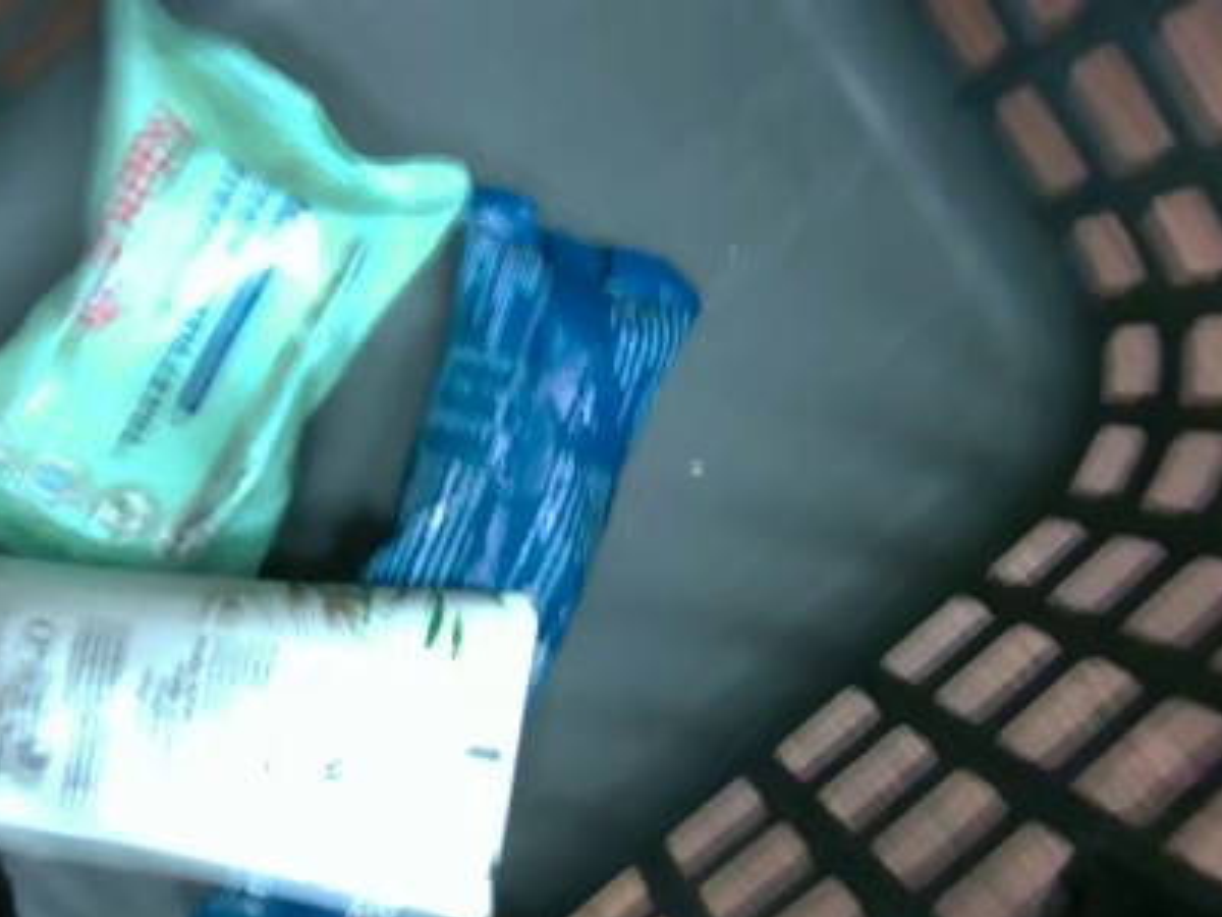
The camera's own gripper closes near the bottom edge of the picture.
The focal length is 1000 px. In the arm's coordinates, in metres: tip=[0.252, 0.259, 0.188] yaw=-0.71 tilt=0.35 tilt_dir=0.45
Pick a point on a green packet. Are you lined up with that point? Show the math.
Green packet: at (102, 453)
Spot straight below the gripper: (432, 633)
Error right in the image ≈ -0.069 m
Error up in the image ≈ 0.037 m
Image right, in the arm's axes = (cos(yaw), sin(yaw)) = (cos(-0.71), sin(-0.71)) = (0.758, -0.652)
Image up, in the arm's axes = (-sin(yaw), cos(yaw)) = (0.652, 0.758)
Move = error right · image right + error up · image up = -0.069 · (0.758, -0.652) + 0.037 · (0.652, 0.758) = (-0.028, 0.073) m
Target = tip + move = (0.252, 0.259) + (-0.028, 0.073) = (0.224, 0.332) m
Distance to move = √((-0.028)² + 0.073²) = 0.078 m
Lined up (within 0.02 m)? 0.078 ≥ 0.02, so no
